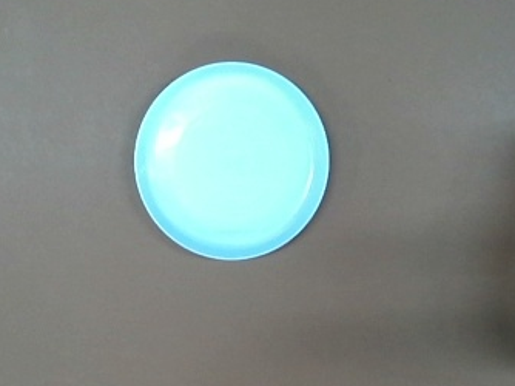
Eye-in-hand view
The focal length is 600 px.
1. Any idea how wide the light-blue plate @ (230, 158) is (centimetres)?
Probably around 18.7 centimetres.
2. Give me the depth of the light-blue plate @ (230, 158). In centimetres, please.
The depth is 58.3 centimetres.
